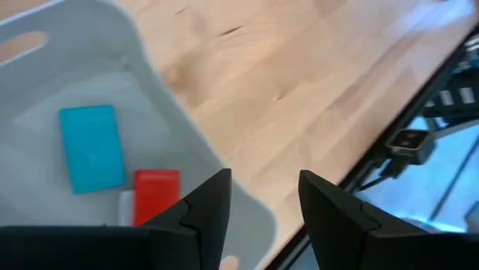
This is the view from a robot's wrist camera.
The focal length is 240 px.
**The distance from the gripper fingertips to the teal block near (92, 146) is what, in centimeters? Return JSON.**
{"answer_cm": 13.7}

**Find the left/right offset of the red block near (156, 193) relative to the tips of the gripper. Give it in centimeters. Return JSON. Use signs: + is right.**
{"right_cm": -7.6}

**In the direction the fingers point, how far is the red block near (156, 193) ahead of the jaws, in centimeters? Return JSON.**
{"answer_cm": 6.3}

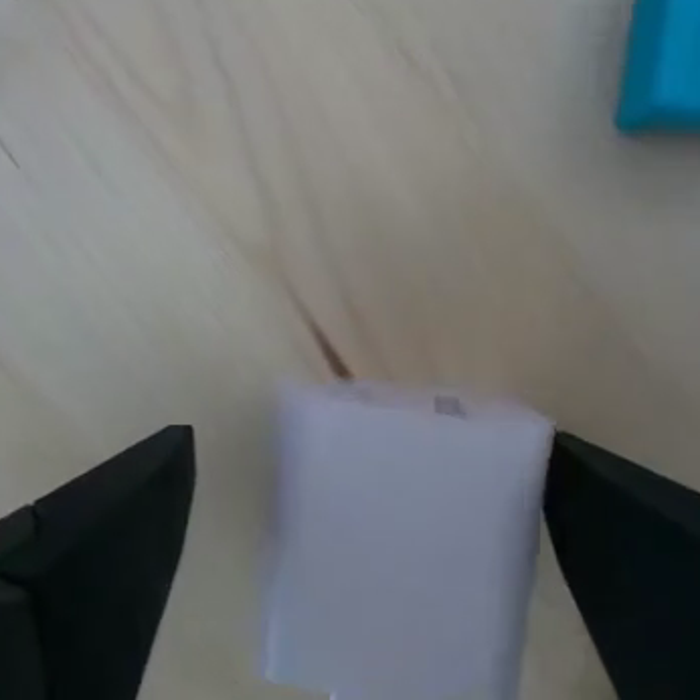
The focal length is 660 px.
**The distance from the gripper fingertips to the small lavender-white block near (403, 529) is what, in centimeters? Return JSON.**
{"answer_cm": 2.1}

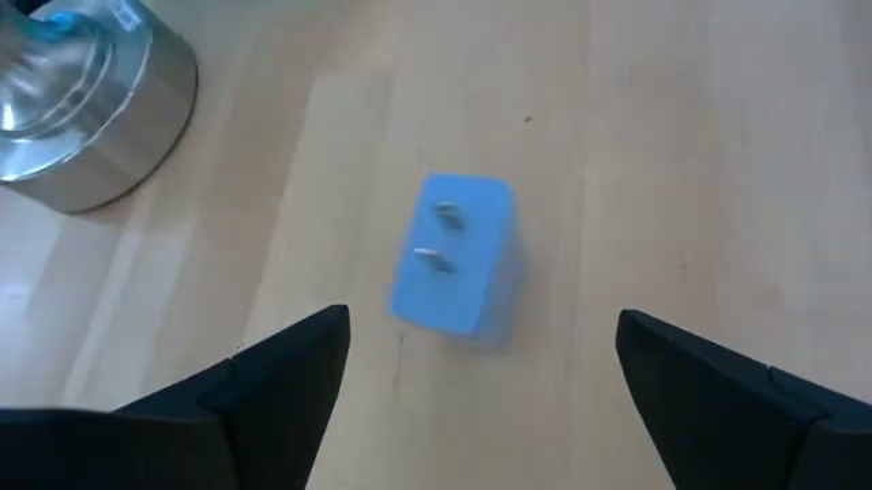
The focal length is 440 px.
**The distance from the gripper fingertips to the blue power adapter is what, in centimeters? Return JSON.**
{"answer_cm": 2.3}

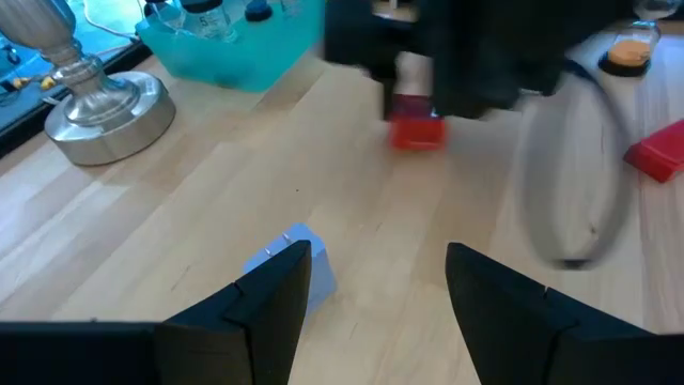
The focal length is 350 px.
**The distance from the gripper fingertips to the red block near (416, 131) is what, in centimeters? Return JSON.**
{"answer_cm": 22.0}

